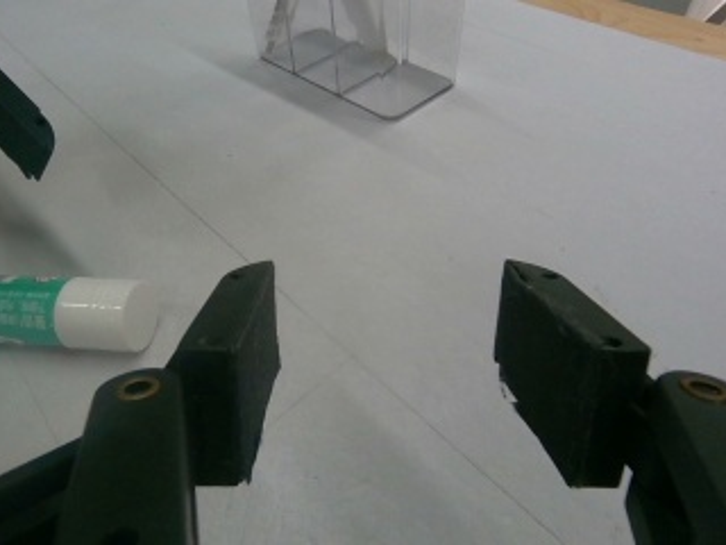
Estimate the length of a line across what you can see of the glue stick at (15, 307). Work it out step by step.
Physical span: about 2.4 cm
Endpoints: (13, 343), (17, 275)
Apparent span = sqrt((17 - 13)^2 + (343 - 275)^2) = 68 px
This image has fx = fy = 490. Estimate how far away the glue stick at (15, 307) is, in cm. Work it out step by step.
Distance from the camera = focal length * physical span / apparent span = 490 * 2.4 / 68 = 17.3 cm
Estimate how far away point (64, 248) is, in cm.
22.0
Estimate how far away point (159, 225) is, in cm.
22.5
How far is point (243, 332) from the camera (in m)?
0.077
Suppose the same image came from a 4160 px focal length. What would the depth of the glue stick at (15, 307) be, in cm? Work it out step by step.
Distance from the camera = focal length * physical span / apparent span = 4160 * 2.4 / 68 = 146.8 cm
